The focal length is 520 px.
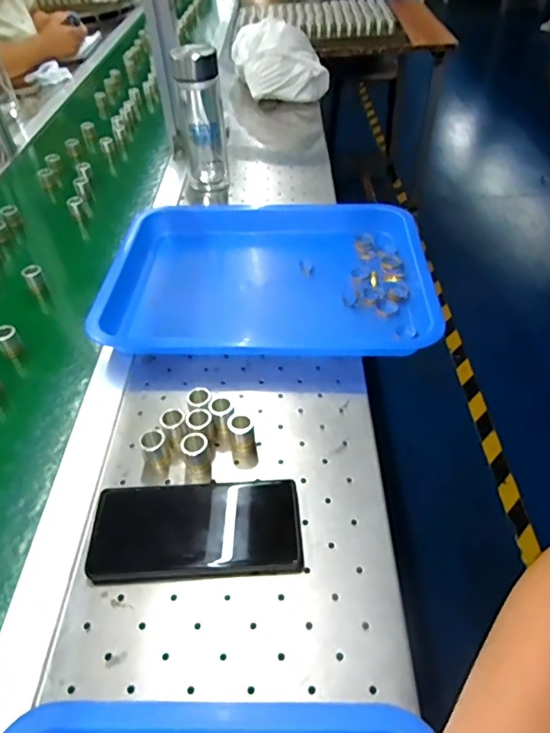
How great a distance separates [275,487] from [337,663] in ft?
0.448

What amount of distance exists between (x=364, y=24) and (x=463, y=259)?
2.962ft

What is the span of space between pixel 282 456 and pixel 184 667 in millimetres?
181

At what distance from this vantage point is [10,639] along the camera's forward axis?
0.365 m

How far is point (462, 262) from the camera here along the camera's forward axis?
202.2cm

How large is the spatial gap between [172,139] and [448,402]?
90.6cm

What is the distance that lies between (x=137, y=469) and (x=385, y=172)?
203.0cm

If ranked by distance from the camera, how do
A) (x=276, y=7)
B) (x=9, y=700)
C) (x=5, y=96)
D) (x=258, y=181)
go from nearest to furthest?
(x=9, y=700) → (x=258, y=181) → (x=5, y=96) → (x=276, y=7)

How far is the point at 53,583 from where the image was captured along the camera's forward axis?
38.9cm

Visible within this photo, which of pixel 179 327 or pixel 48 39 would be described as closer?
pixel 179 327

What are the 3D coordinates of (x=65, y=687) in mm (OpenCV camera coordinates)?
(-137, 211, 342)

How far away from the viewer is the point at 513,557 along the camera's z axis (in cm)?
110.9

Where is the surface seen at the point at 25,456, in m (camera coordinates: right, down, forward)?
(-0.231, 0.083, 0.483)

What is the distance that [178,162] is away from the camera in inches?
36.85

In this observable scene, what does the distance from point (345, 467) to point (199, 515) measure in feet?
0.434

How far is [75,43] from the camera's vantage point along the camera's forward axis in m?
1.452

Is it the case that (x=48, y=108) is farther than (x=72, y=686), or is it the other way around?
(x=48, y=108)

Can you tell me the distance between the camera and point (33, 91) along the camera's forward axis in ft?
4.201

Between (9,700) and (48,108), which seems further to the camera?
(48,108)

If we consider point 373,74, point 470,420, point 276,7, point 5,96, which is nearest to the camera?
point 5,96

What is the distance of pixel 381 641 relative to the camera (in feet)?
1.176

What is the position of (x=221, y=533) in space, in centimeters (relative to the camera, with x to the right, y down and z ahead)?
(-4.2, 13.1, 40.9)

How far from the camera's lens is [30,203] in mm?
1038
